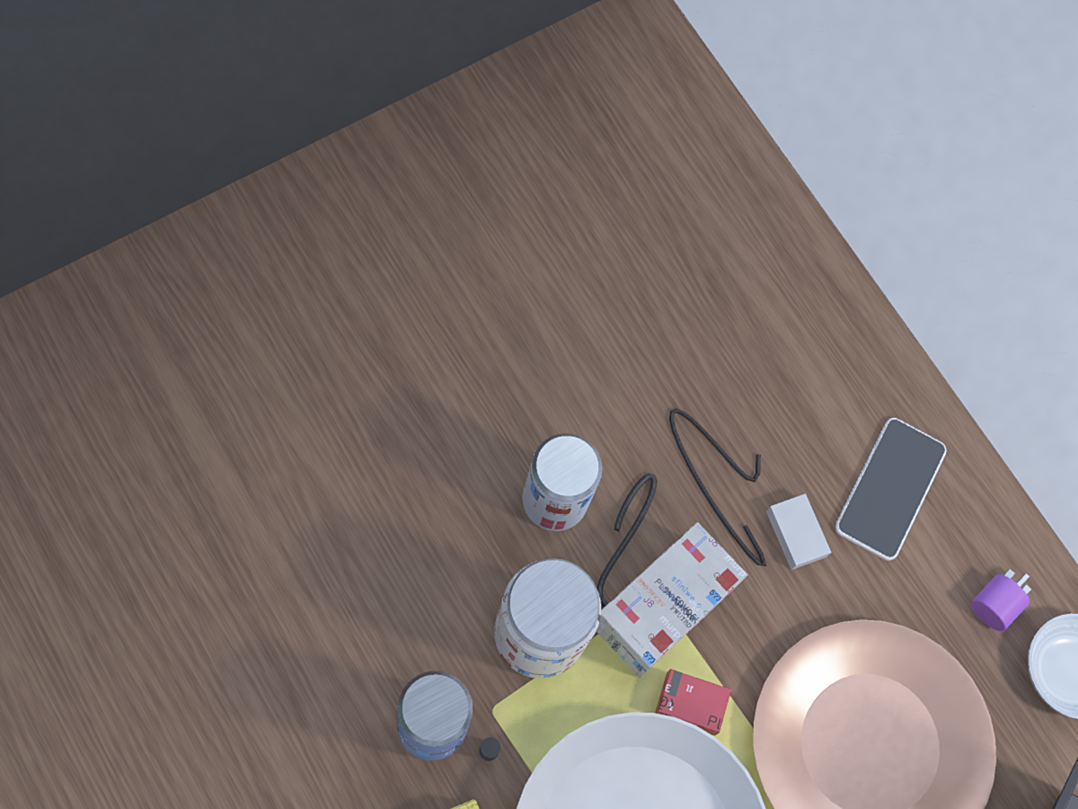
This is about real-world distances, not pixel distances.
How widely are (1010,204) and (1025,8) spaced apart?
1.167ft

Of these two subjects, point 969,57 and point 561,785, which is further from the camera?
point 969,57

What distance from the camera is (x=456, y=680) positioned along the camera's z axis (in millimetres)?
1402

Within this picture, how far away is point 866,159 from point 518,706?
49.17 inches

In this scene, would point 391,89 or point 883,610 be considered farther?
point 391,89

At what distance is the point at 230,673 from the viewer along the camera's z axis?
1505mm

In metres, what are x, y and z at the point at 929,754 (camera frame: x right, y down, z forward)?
(0.378, 0.339, 1.534)

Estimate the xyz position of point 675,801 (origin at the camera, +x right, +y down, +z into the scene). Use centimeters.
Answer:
(13.0, 37.6, 149.8)

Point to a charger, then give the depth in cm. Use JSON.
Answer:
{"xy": [1002, 600], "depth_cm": 155.5}

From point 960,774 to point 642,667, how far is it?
0.33 metres

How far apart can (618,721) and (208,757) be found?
1.261 feet

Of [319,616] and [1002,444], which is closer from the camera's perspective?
[319,616]

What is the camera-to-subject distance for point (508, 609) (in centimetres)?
140.2

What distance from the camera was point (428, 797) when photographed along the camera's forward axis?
4.869 ft

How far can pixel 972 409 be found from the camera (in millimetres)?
2318

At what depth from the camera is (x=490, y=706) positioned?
4.974ft

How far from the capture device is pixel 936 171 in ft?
8.01

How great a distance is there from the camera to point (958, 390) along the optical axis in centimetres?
232.6
